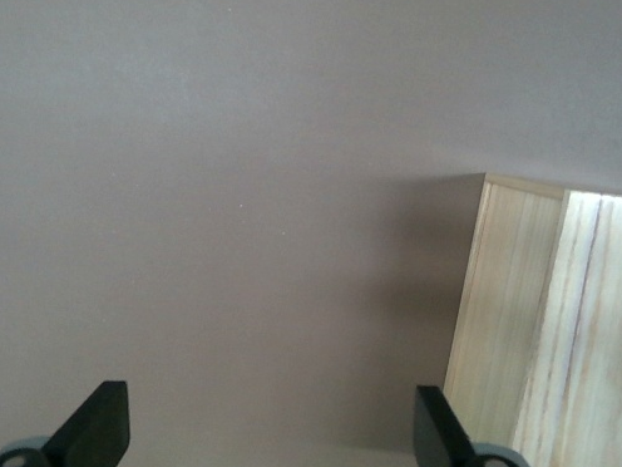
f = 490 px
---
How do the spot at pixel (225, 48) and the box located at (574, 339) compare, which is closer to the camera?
the box located at (574, 339)
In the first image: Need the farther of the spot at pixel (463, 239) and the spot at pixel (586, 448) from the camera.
the spot at pixel (463, 239)
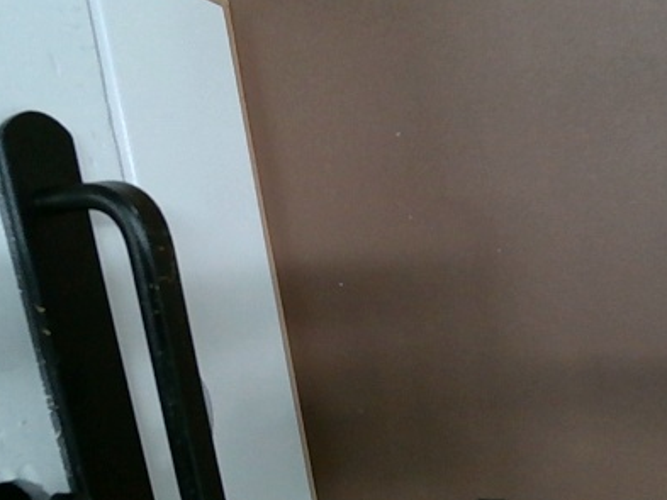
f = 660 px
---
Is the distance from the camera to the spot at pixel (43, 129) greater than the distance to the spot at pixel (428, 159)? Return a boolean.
false
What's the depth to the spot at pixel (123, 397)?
0.190 meters
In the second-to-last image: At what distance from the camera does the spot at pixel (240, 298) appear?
0.665 meters
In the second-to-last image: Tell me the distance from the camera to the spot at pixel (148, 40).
0.604 meters
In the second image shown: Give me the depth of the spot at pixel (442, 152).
0.302 meters
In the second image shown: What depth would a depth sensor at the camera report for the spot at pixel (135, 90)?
0.229 meters
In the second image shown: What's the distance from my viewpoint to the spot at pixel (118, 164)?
0.216 meters
